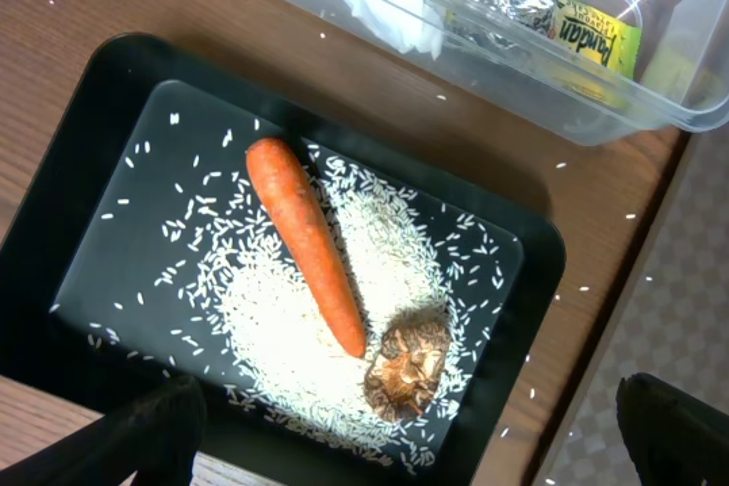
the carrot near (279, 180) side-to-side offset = 2.8 inches left
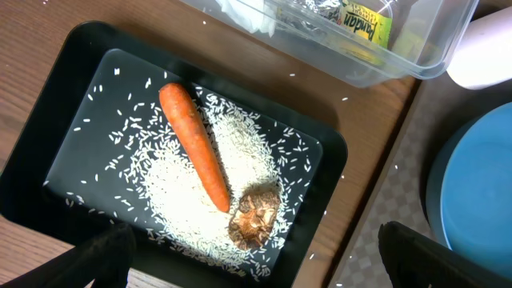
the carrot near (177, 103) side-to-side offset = 2.9 inches left
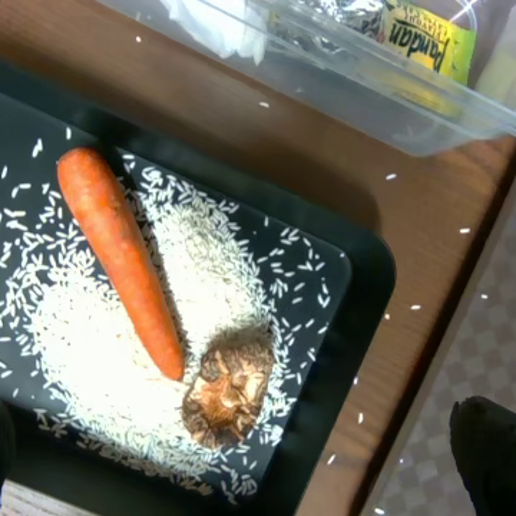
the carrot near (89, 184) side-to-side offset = 2.9 inches left
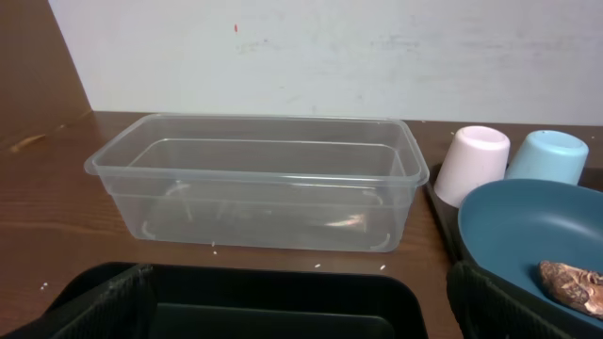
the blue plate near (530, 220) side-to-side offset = 9.6 inches right
